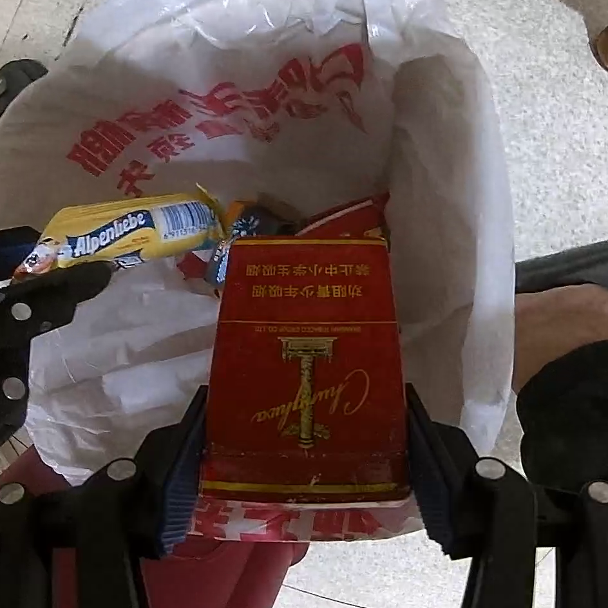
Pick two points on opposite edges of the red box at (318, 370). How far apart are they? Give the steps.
Actual span ≈ 5.3 cm
Edges: (211, 369), (401, 372)
Span in the image = √((401 − 211)² + (372 − 369)²) = 190 px
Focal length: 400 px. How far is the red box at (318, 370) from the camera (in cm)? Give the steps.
Distance from the camera = focal length × actual span / span in the image = 400 × 5.3 / 190 = 11.2 cm
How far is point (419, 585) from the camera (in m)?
0.43
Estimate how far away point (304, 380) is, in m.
0.11
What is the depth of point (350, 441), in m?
0.10
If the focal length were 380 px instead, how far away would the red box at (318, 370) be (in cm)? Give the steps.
Distance from the camera = focal length × actual span / span in the image = 380 × 5.3 / 190 = 10.6 cm
